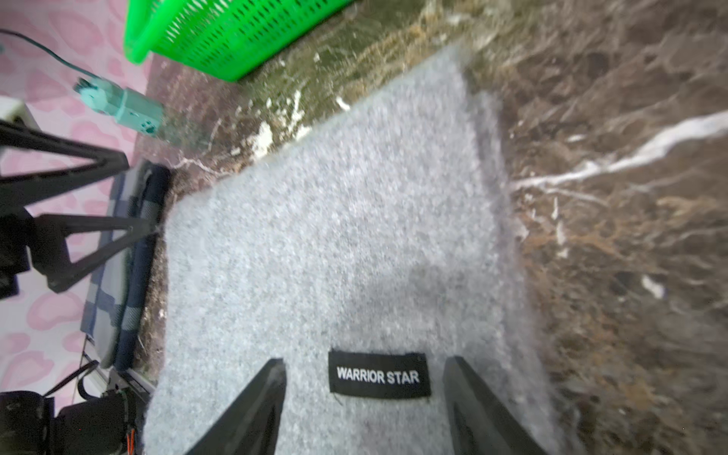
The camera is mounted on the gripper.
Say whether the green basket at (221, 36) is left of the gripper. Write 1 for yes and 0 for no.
1
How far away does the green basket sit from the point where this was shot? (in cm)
~24.3cm.
